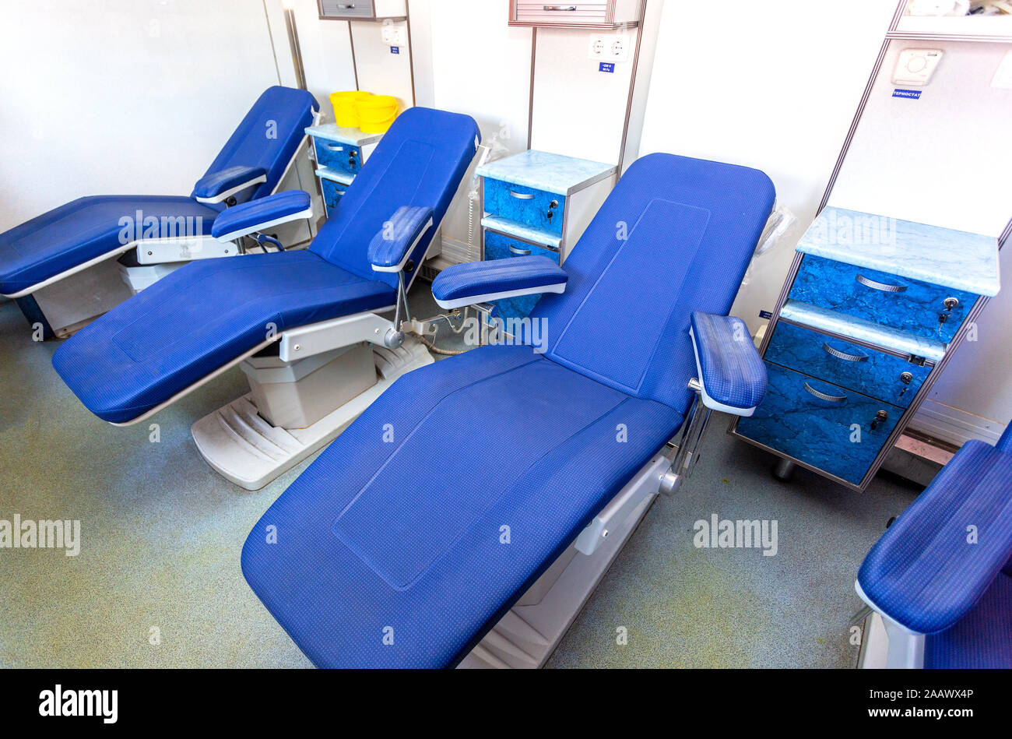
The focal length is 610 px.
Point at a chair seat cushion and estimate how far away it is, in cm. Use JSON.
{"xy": [445, 507], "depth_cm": 116.8}
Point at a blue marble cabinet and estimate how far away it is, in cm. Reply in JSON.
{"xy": [863, 336], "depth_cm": 147.7}
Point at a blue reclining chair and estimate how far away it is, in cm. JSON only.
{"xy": [525, 441], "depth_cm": 126.3}
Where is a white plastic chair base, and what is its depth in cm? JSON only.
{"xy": [287, 446], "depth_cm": 185.8}
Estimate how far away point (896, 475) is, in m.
1.893
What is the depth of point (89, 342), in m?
1.629
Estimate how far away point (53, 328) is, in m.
2.453
